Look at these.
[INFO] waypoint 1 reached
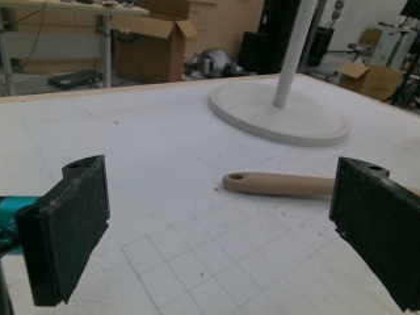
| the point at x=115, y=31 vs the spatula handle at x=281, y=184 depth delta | 1.98 m |
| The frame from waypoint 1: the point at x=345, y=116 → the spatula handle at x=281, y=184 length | 0.26 m |
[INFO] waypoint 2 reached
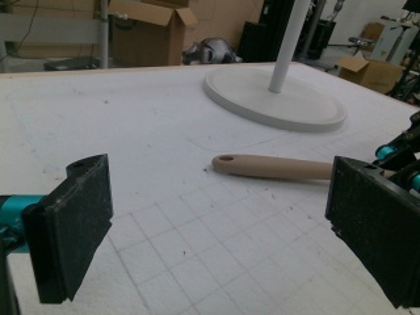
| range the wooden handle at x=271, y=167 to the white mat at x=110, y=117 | 0.17 m |
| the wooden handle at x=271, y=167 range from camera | 0.25 m |
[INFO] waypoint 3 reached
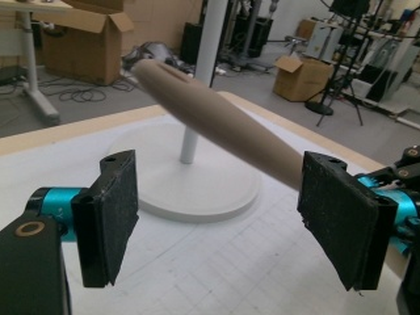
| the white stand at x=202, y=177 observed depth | 0.37 m |
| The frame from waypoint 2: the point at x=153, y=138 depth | 0.27 m |
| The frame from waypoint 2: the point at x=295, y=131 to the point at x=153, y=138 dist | 0.18 m |
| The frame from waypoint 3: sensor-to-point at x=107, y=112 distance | 1.83 m |
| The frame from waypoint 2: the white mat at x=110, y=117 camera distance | 0.29 m |
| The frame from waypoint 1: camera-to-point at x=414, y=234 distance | 0.07 m |
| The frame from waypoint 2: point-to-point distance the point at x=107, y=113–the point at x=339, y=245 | 0.24 m |
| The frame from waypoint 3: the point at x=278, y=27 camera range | 3.99 m |
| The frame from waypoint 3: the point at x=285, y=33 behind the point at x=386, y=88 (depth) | 0.82 m |
